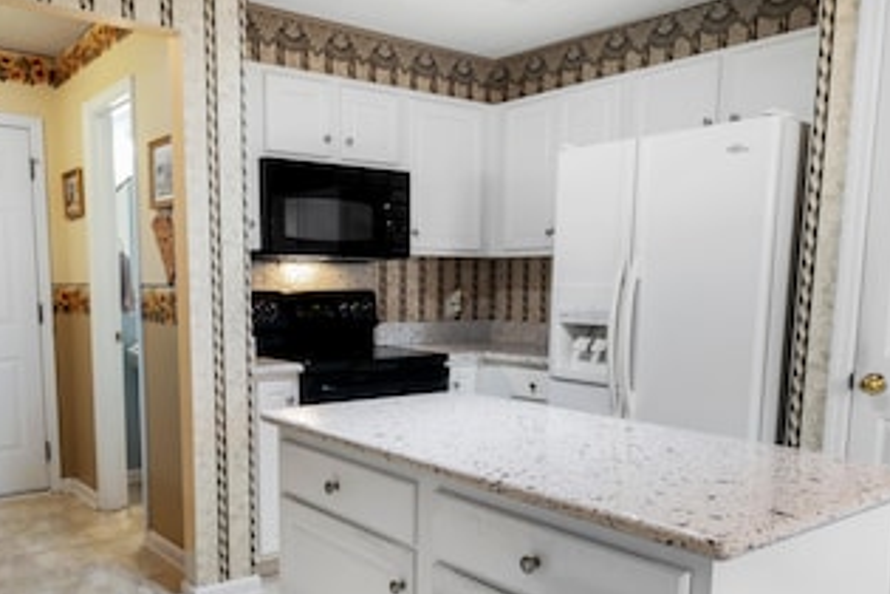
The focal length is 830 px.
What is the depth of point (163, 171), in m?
3.434
